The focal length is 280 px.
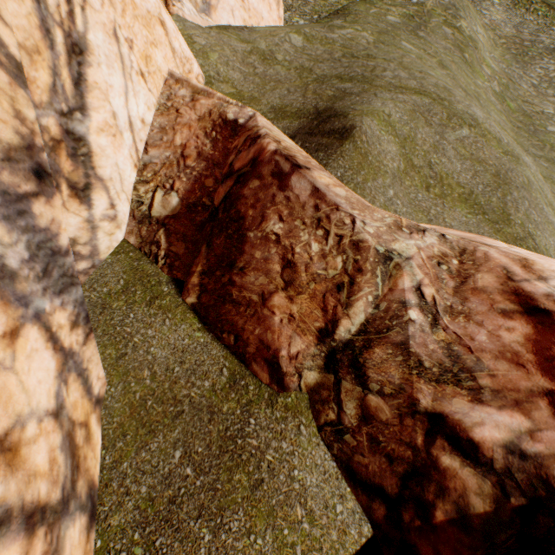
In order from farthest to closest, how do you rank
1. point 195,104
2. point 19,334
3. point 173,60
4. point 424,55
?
point 424,55, point 173,60, point 195,104, point 19,334

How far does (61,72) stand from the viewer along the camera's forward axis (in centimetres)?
500

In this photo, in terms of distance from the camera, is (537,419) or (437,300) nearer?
(537,419)

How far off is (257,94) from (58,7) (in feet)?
23.7

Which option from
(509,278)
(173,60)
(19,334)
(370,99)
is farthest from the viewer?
(370,99)

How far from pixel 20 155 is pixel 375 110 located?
8.64 m

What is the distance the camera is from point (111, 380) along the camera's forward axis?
453cm

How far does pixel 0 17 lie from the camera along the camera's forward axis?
11.0 ft

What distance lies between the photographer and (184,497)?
3498 mm

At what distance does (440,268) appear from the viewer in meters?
4.66

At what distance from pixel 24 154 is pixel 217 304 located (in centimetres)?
329

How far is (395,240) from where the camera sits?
482 cm

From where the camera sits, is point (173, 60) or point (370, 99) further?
point (370, 99)

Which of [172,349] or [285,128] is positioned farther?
[285,128]

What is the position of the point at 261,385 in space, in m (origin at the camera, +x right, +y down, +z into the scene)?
(-0.25, 1.70, 4.36)

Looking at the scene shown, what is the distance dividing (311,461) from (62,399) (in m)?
3.26

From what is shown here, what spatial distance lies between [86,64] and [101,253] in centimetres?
379

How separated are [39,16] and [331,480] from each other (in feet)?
26.9

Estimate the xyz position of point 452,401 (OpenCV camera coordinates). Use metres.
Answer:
(2.22, 1.57, 3.53)

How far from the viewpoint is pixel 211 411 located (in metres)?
4.16

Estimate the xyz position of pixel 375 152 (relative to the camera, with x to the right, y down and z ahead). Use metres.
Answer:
(2.62, -3.36, 7.45)

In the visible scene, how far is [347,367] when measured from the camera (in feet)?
13.6

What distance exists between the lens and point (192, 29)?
1211 cm
